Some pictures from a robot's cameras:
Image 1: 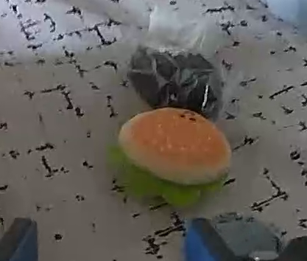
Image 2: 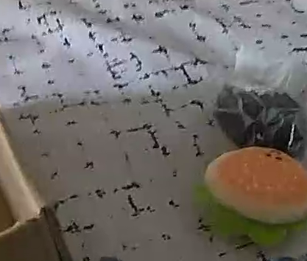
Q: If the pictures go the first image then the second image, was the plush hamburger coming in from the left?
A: yes
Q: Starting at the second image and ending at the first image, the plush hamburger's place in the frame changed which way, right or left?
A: left
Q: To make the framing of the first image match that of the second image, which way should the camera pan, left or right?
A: left
